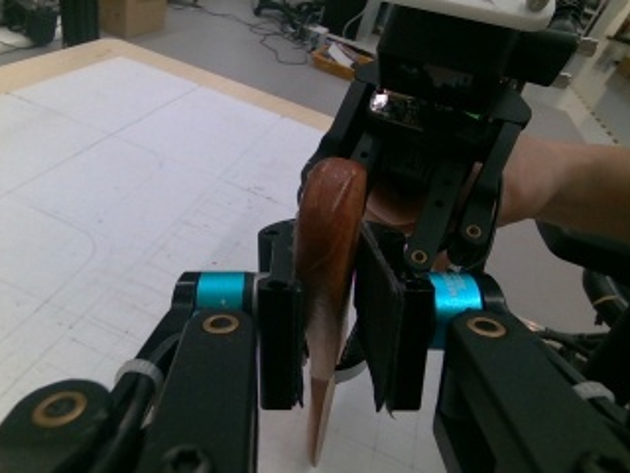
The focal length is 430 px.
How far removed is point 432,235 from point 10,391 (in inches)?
8.99

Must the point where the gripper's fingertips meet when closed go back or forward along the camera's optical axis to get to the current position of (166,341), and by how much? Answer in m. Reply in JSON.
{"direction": "back", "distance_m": 0.043}

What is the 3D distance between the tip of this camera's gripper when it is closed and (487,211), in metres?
0.12

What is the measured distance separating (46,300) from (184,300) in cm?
23.4

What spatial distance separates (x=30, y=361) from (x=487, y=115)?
0.906ft

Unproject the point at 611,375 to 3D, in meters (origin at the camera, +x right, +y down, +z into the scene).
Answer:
(0.302, 0.142, 0.457)

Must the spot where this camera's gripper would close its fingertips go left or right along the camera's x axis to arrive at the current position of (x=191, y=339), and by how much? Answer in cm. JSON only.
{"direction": "left", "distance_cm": 2.1}

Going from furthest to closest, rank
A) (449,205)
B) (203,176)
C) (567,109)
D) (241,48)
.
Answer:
(567,109), (241,48), (203,176), (449,205)

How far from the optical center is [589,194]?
0.31 meters

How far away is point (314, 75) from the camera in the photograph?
8.833ft

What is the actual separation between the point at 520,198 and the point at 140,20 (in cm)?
270.0

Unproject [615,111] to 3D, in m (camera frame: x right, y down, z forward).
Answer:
(2.487, -1.042, 3.701)

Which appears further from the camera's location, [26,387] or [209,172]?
[209,172]

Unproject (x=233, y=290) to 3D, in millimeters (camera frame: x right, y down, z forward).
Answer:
(-16, 10, 81)

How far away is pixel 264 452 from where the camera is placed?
0.23 m

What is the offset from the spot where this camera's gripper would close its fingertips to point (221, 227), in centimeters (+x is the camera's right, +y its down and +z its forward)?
(-8.3, -1.4, 25.0)

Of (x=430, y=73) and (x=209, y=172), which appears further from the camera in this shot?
(x=209, y=172)

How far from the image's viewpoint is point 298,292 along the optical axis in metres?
0.08

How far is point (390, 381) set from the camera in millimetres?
80

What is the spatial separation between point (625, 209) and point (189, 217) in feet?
1.08

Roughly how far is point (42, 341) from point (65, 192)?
0.496ft

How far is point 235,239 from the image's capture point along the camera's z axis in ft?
1.17

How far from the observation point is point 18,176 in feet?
1.11

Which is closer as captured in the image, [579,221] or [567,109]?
[579,221]

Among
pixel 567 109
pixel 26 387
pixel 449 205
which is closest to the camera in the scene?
pixel 449 205

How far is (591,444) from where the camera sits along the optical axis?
0.157 ft

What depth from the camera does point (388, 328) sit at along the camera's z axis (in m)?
0.08
